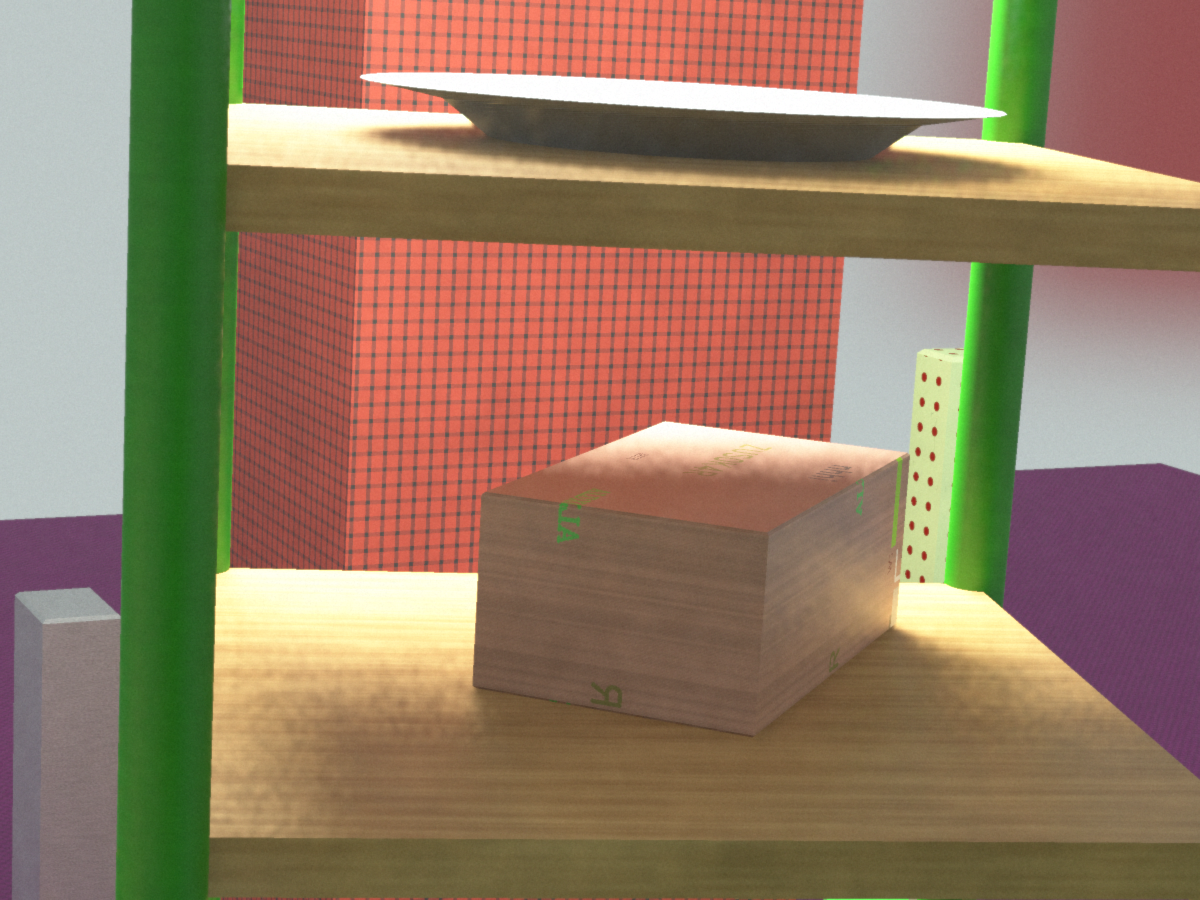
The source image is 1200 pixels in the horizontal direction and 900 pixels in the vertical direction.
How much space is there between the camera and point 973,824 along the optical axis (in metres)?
0.575

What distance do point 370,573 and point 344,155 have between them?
25.7 centimetres

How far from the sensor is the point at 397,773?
0.588 m

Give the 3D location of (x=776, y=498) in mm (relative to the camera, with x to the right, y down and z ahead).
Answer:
(50, 14, 666)

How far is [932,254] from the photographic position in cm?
53.3

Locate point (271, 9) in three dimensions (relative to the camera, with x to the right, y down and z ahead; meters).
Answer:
(-0.260, -0.349, 1.878)

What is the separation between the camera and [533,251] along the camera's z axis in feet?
5.895

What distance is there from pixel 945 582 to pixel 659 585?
20.8 cm

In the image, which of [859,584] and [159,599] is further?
[859,584]

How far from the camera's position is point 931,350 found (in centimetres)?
193.3

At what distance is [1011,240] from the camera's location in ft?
1.756

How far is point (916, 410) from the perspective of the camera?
6.385 feet

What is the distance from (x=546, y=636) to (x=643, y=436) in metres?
0.115

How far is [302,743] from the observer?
23.89 inches

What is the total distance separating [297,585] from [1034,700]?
0.239 meters

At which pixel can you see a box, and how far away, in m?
(689, 574), 0.632 m

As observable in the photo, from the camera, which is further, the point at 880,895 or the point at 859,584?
the point at 859,584

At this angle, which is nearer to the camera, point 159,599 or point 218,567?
point 159,599
